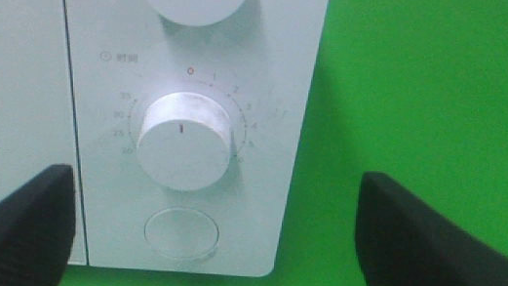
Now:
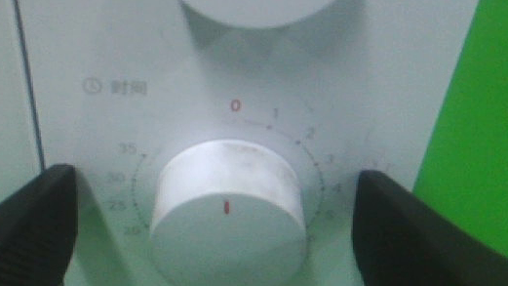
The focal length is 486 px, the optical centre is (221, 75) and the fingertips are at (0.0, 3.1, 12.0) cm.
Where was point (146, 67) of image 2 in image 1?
[137, 46]
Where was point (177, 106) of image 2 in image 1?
[156, 70]
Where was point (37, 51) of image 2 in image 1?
[75, 34]
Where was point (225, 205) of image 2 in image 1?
[180, 127]
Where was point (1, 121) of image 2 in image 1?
[51, 78]
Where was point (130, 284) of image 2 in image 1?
[125, 186]
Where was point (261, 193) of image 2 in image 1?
[201, 121]
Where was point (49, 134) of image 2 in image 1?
[78, 86]
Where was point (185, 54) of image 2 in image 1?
[160, 39]
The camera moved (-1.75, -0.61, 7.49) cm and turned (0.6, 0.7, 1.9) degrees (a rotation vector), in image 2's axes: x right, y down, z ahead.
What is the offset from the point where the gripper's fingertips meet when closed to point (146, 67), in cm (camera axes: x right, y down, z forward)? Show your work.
Same point in image 1: (137, 46)
Lens distortion: small
Without the rotation = (137, 46) rotated by (-0.6, -0.7, -1.9) degrees = (130, 54)
Parallax in x = 130 - 146 = -16 px
Pixels from centre = 130 - 221 = -91 px
Depth = (focal length · move right - pixels from centre · move ahead) / parallax = (486 · (-1.75) - (-91) · 7.49) / (-16) = (-850.5 - (-681.59)) / (-16) = -168.91 / (-16) = 10.6 cm
Right of the camera = (x - centre x) · depth / focal length = (146 - 221) · 10.6 / 486 = -1.6 cm
Down from the camera = (y - centre y) · depth / focal length = (67 - 75) · 10.6 / 486 = -0.2 cm
From the fingertips = (right, down, depth) - fingertips = (-1.6, -0.2, 10.6) - (0.0, 3.1, 12.0) = (-1.6, -3.3, -1.4) cm
Between the fingers? no
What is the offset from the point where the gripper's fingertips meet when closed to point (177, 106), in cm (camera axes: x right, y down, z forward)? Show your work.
Same point in image 1: (156, 70)
Lens distortion: small
Without the rotation = (156, 70) rotated by (-0.6, -0.7, -1.9) degrees = (150, 77)
Parallax in y = 77 - 106 = -29 px
Pixels from centre = 77 - 75 = 2 px
Depth = (focal length · move down - pixels from centre · move ahead) / parallax = (486 · (-0.61) - 2 · 7.49) / (-29) = (-296.46 - 14.98) / (-29) = -311.44 / (-29) = 10.7 cm
Right of the camera = (x - centre x) · depth / focal length = (177 - 221) · 10.7 / 486 = -1.0 cm
Down from the camera = (y - centre y) · depth / focal length = (106 - 75) · 10.7 / 486 = 0.7 cm
From the fingertips = (right, down, depth) - fingertips = (-1.0, 0.7, 10.7) - (0.0, 3.1, 12.0) = (-1.0, -2.4, -1.3) cm
Between the fingers? no
